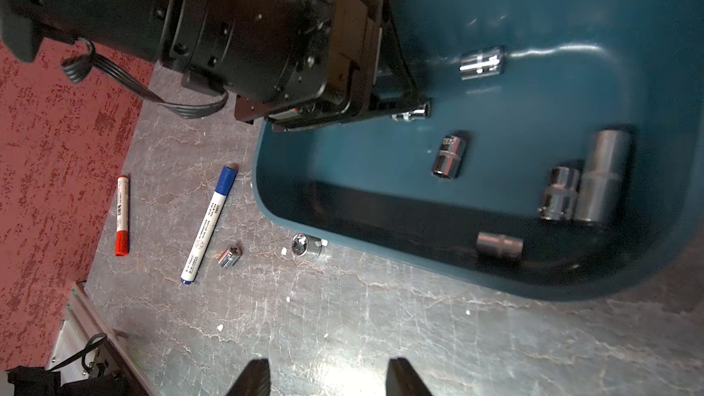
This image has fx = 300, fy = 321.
The remaining forward travel before the fingers are even with the blue marker at 210,220 is 10.1 in.
The lateral move that lines the hand up with the blue marker at 210,220 is 5.5 in left.
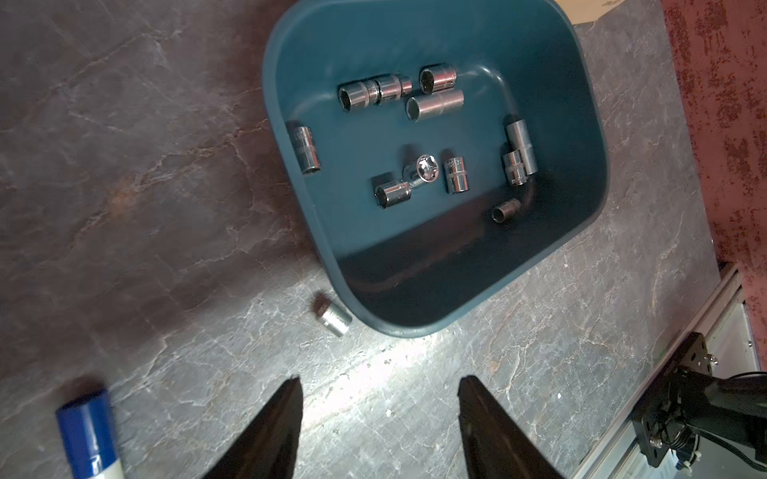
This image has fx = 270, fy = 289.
The remaining forward travel before the fingers are even with the box at 568,124 is 7.5 in.
The lateral move that lines the hand up with the box at 568,124 is 6.5 in right.
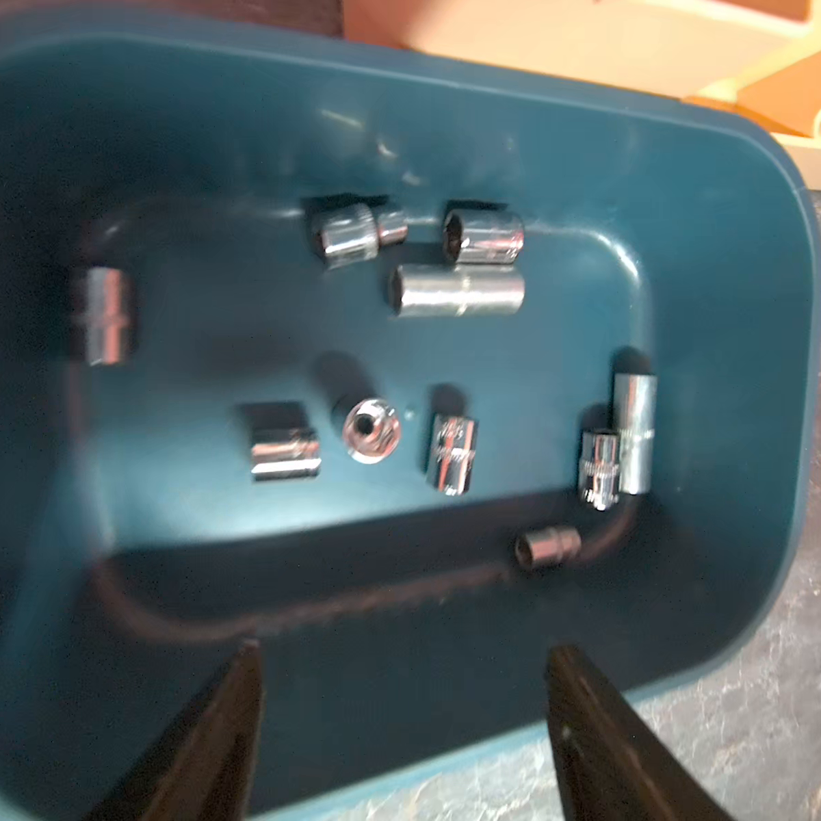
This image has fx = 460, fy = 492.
The remaining forward travel before the fingers are even with the box about ten chrome sockets at 460,292 is 4.0 in.
The lateral move that lines the hand up with the box about ten chrome sockets at 460,292 is 0.8 in right.
